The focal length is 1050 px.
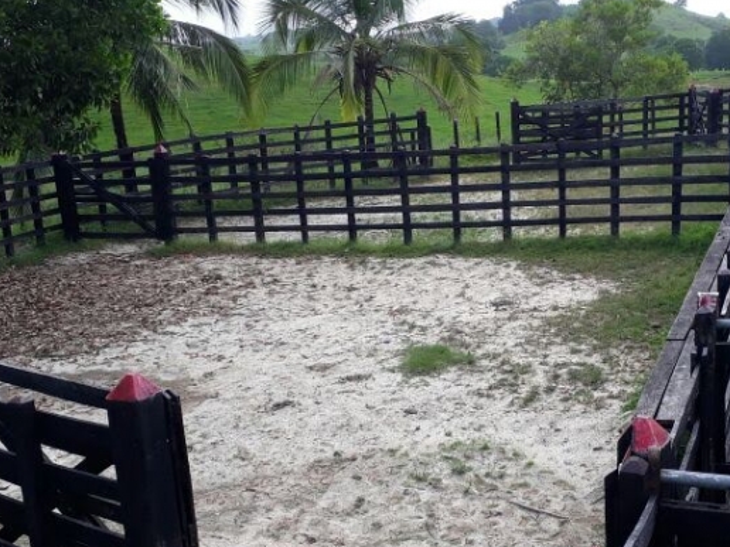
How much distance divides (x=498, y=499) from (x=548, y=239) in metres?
8.26

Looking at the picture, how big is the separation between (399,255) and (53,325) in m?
4.53

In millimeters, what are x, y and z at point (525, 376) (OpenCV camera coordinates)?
(1259, 809, 8093)

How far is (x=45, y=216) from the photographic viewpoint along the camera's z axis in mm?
16277

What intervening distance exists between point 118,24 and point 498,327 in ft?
20.2

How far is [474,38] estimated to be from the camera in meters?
23.8

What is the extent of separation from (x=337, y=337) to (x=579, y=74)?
27.6 metres

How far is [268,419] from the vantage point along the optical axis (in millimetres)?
7556

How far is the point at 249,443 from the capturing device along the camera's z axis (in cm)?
711

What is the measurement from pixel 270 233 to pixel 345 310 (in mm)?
5888

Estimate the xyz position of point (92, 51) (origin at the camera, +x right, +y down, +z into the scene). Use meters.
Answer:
(-3.11, -2.55, 12.62)

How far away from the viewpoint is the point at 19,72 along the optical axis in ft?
39.7

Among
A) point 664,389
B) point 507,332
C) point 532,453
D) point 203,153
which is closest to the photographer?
point 664,389

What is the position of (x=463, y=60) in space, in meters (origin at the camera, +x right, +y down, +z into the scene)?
(2.21, -4.74, 23.48)

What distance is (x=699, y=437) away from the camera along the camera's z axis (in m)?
3.77

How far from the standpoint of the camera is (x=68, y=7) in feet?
40.1

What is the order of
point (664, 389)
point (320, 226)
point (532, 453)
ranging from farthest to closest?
point (320, 226) → point (532, 453) → point (664, 389)

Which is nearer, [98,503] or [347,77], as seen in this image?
[98,503]

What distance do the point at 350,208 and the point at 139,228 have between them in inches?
160

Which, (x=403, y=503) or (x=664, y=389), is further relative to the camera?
(x=403, y=503)

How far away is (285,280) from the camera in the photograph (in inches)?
491

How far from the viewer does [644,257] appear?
40.3 ft

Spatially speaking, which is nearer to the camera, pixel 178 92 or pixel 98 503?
pixel 98 503
